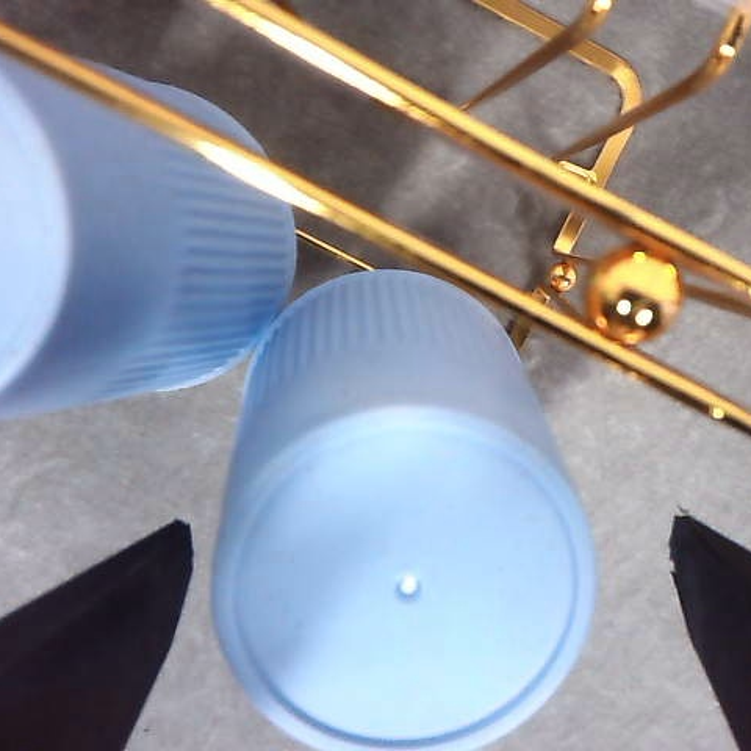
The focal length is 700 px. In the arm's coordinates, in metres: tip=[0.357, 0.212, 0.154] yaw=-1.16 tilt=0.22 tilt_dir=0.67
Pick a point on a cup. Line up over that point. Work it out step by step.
Cup: at (406, 581)
Where the gripper would land: (437, 542)
Offset right in the picture ≈ -0.004 m
Offset up in the picture ≈ 0.004 m
Picture right, in the arm's axes = (cos(yaw), sin(yaw)) = (cos(-1.16), sin(-1.16)) = (0.399, -0.917)
Picture up, in the arm's axes = (-sin(yaw), cos(yaw)) = (0.917, 0.399)
Move = offset right × picture right + offset up × picture up = -0.004 × (0.399, -0.917) + 0.004 × (0.917, 0.399) = (0.002, 0.005) m
Goal = tip + move = (0.357, 0.212) + (0.002, 0.005) = (0.359, 0.217) m
Length of the move = √(0.002² + 0.005²) = 0.005 m
Lined up before the move (within 0.02 m)? 0.005 < 0.02, so yes
